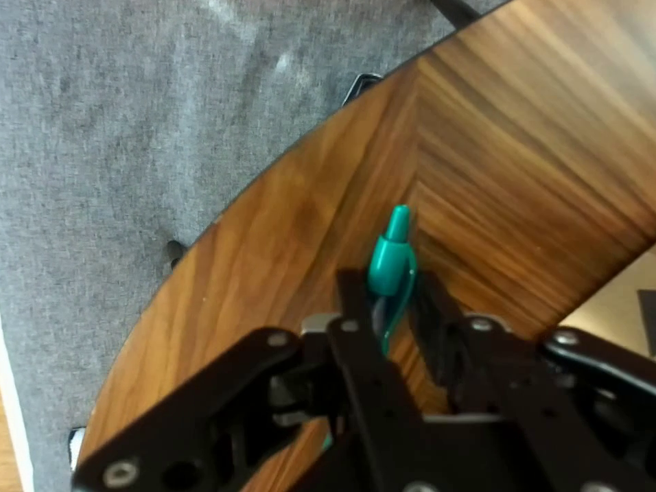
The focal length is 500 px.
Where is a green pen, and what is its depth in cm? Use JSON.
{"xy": [393, 264], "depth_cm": 16.1}
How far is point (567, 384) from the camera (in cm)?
11.7
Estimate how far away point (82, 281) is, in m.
0.68
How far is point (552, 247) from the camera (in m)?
0.17
